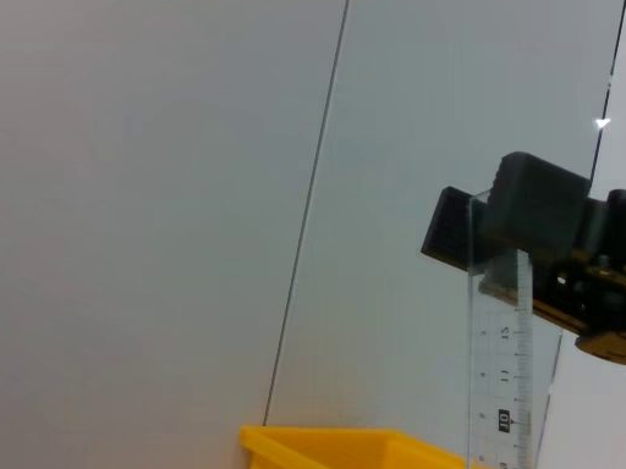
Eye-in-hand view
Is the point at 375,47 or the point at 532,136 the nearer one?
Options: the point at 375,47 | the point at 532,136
the point at 375,47
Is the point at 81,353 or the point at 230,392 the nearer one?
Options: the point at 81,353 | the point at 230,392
the point at 81,353
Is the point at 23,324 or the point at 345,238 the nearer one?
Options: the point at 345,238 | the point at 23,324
the point at 23,324
